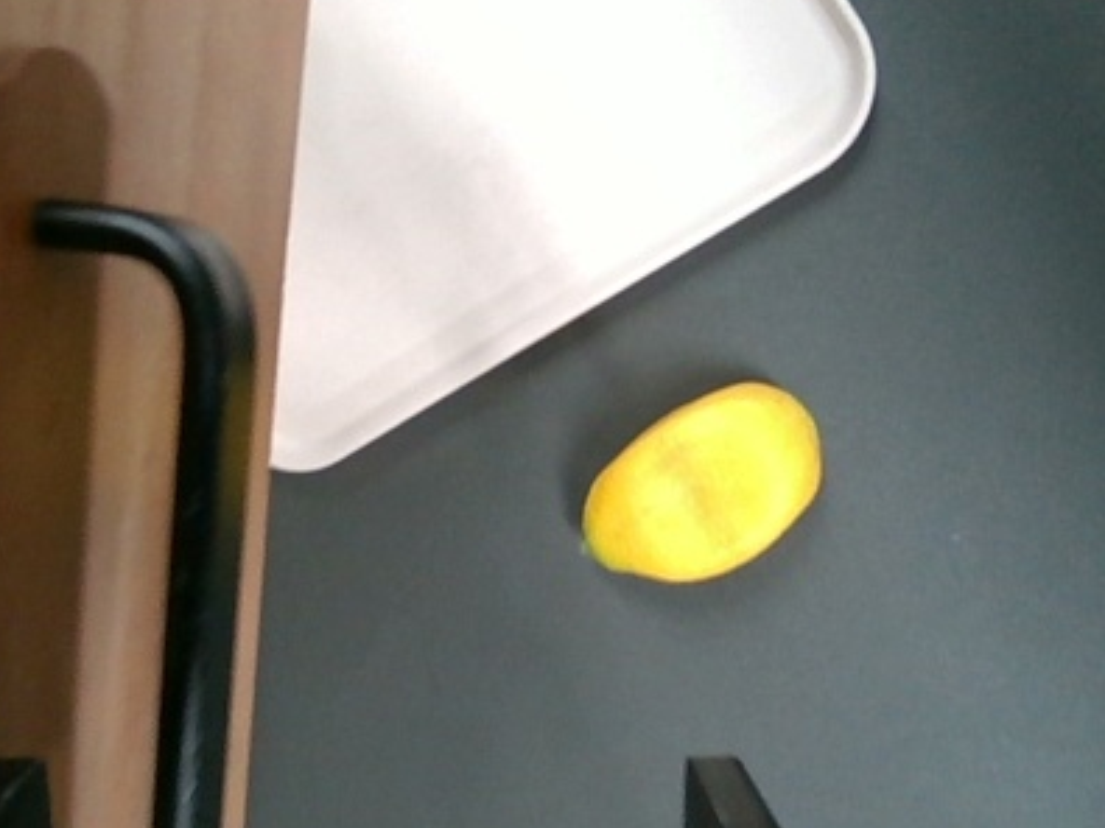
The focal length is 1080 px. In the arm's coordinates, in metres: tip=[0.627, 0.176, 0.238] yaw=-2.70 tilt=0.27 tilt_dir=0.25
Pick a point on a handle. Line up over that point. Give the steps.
Handle: pixel (202, 658)
Where the gripper would land: (585, 493)
Offset right in the picture ≈ -0.014 m
Offset up in the picture ≈ 0.022 m, after correcting for the viewing angle (in raw pixels, the point is below the landing spot)
Picture right, in the arm's axes = (cos(yaw), sin(yaw)) = (cos(-2.70), sin(-2.70)) = (-0.904, -0.427)
Picture up, in the arm's axes = (-sin(yaw), cos(yaw)) = (0.427, -0.904)
Move = offset right × picture right + offset up × picture up = -0.014 × (-0.904, -0.427) + 0.022 × (0.427, -0.904) = (0.022, -0.014) m
New position = tip + move = (0.627, 0.176) + (0.022, -0.014) = (0.649, 0.162) m
Length of the move = √(0.022² + (-0.014)²) = 0.026 m
Lined up before the move (within 0.02 m)? 0.026 ≥ 0.02, so no
